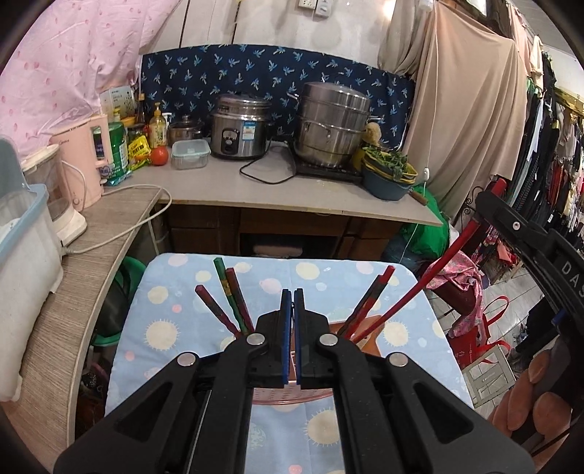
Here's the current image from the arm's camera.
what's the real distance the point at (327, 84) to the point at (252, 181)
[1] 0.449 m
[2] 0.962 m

1

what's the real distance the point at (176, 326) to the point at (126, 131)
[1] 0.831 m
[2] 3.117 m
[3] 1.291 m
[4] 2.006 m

1

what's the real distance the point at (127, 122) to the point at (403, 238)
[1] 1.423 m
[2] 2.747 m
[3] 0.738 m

1

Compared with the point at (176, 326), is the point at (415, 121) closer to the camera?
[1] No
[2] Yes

1

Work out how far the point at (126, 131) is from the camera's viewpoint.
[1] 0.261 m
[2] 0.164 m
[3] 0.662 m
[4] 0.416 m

3

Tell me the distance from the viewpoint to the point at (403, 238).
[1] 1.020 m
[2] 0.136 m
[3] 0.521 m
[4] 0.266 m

1

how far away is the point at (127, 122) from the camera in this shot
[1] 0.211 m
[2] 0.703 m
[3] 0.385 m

2

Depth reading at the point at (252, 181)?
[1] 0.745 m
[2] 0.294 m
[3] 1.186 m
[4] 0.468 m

1

